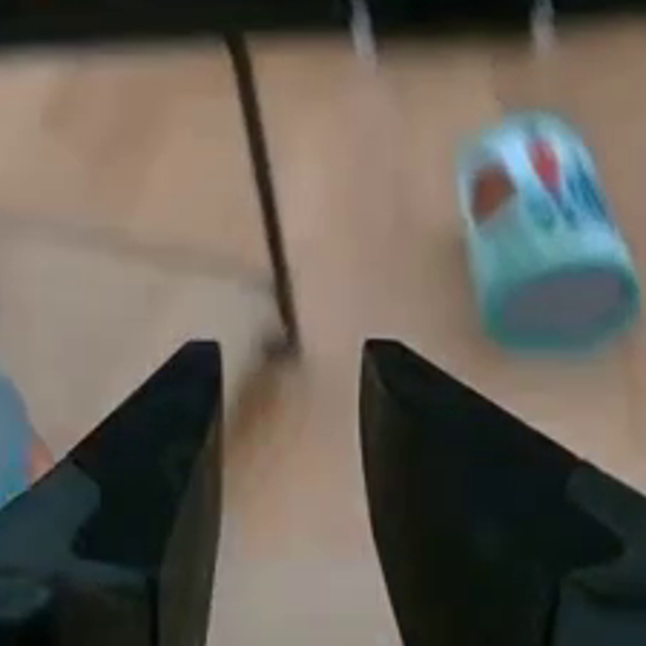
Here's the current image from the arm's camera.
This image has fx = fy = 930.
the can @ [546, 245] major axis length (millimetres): 105
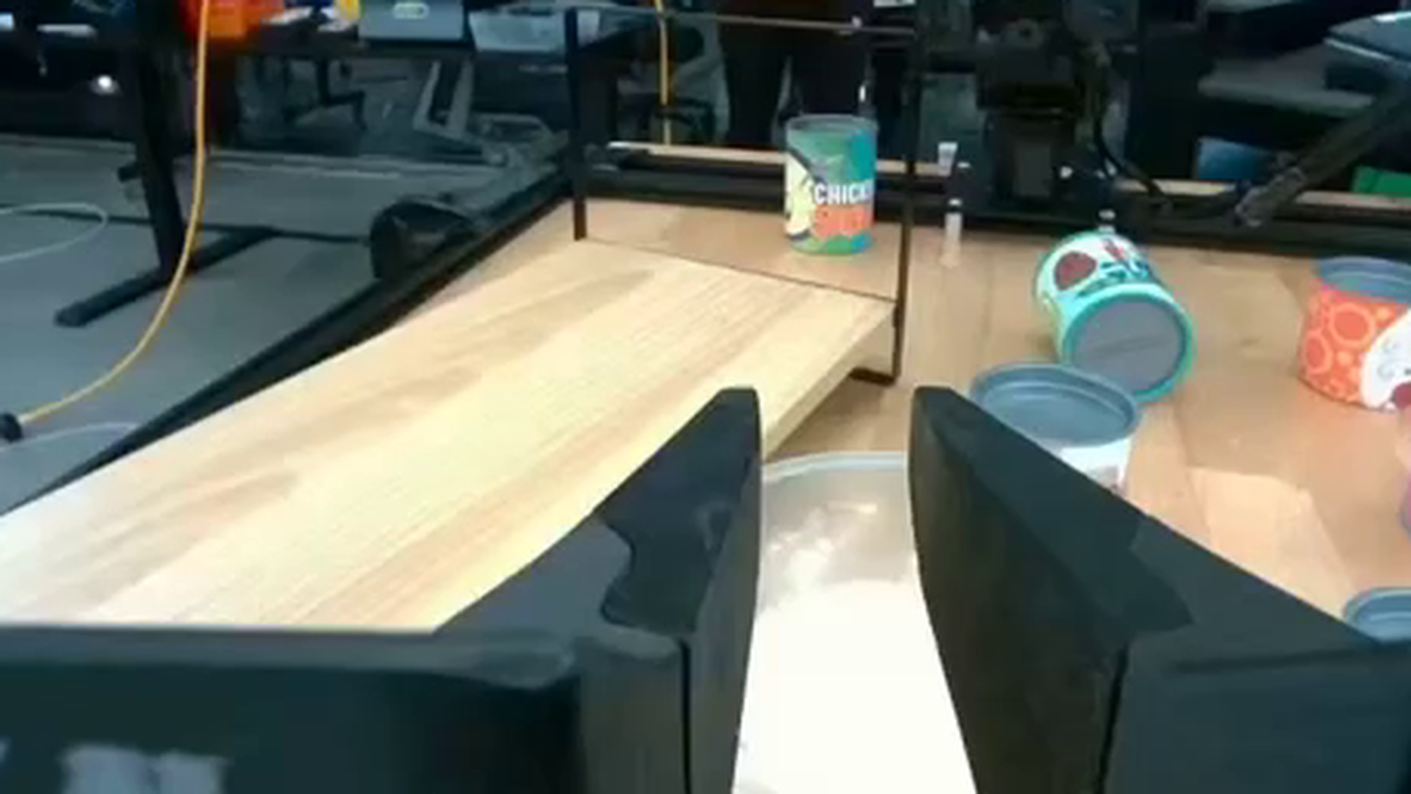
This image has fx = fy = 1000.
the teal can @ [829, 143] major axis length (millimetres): 95
